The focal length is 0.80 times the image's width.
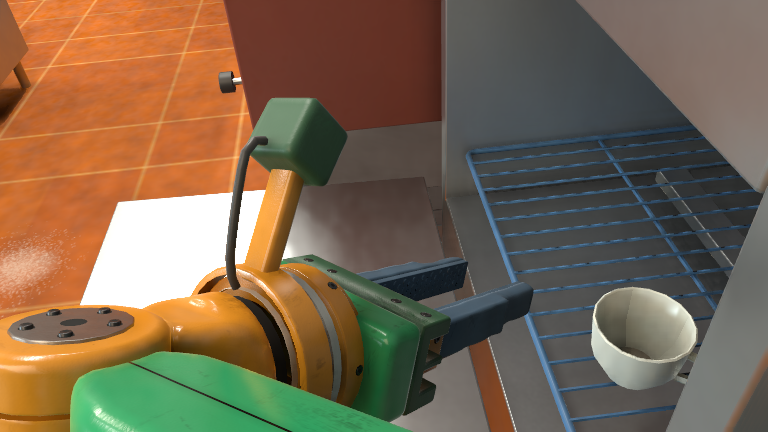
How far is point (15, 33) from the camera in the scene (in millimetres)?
2526

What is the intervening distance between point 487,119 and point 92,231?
1.481 metres

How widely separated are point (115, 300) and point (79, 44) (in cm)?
271.4

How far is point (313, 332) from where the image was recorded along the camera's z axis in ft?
0.671

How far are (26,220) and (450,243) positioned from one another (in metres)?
1.605

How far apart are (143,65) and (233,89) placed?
214.4cm

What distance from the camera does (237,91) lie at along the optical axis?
8.283 ft

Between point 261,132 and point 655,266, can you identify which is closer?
point 261,132

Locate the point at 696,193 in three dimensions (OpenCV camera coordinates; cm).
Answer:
(41.0, -3.0, 81.3)

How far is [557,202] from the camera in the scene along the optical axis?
0.879 m

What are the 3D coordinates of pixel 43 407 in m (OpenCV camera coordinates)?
(-0.082, 0.046, 0.149)

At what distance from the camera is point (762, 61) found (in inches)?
7.45

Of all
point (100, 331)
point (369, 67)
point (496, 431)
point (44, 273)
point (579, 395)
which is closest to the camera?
point (100, 331)

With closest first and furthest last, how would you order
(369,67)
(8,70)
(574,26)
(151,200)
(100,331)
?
(100,331) < (574,26) < (369,67) < (151,200) < (8,70)

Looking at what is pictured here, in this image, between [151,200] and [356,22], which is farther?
[151,200]

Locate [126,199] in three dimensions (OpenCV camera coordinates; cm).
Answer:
(-83.0, -5.3, 199.9)

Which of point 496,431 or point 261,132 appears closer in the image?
point 261,132

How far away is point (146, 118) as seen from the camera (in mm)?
2400

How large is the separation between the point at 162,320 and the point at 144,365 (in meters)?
0.029

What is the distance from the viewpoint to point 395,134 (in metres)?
1.262

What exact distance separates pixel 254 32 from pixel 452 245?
0.391 metres

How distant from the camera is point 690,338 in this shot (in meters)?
0.520

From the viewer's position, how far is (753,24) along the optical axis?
0.191 metres
